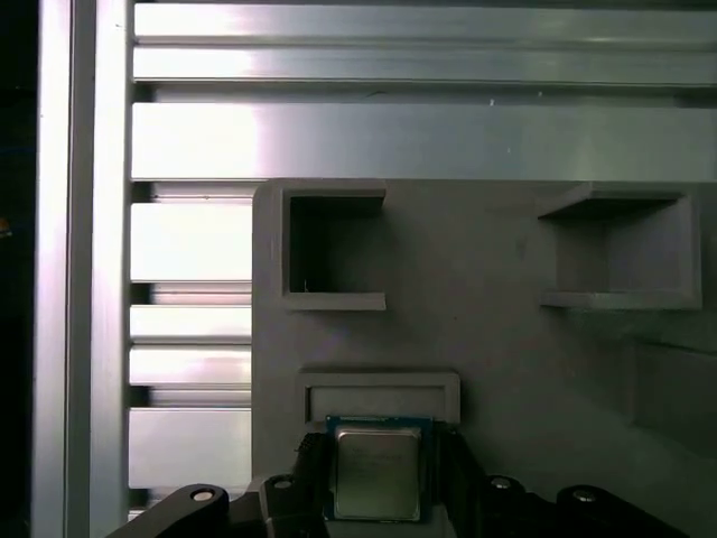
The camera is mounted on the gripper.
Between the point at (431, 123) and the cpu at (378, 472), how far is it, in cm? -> Approximately 13.1 centimetres.
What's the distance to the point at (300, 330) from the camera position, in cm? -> The camera is 16.6 centimetres from the point at (300, 330).
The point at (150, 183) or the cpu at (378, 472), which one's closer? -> The cpu at (378, 472) is in front.
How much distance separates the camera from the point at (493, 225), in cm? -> About 16.8 centimetres from the camera.
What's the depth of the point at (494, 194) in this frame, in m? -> Roughly 0.169 metres from the viewpoint.
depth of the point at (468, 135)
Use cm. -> The depth is 17.5 centimetres.
